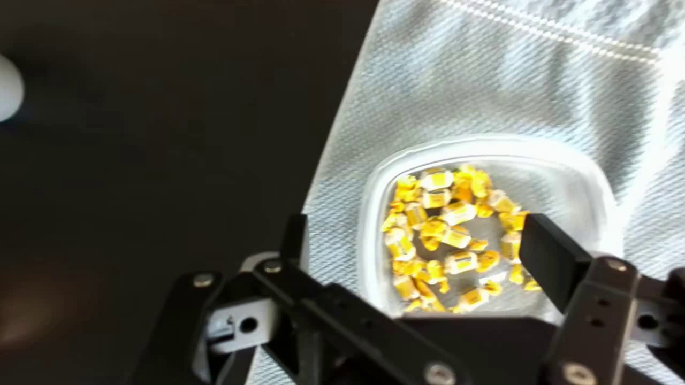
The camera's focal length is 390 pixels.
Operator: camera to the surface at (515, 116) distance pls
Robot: 30.7 cm.
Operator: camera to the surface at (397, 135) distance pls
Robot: 32.0 cm.
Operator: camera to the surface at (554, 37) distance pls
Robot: 30.3 cm.
